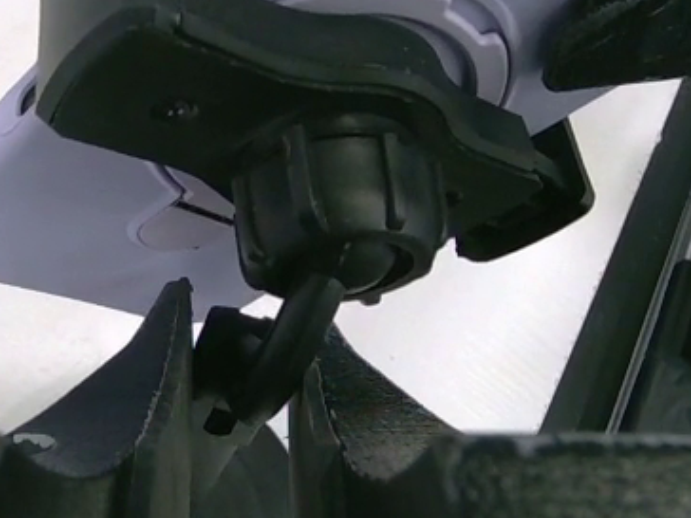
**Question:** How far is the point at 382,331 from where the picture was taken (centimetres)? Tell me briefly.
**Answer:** Roughly 34.8cm.

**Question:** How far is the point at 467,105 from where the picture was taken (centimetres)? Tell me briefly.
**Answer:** Roughly 11.1cm.

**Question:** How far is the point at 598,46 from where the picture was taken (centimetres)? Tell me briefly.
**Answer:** Roughly 10.9cm.

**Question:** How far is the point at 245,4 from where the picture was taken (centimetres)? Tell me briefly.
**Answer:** Roughly 9.4cm.

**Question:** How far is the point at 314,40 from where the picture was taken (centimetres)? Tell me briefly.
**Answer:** Roughly 9.7cm.

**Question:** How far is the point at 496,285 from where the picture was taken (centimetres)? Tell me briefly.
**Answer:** Roughly 38.6cm.

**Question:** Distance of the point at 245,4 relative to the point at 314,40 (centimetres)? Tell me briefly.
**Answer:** About 1.0cm.

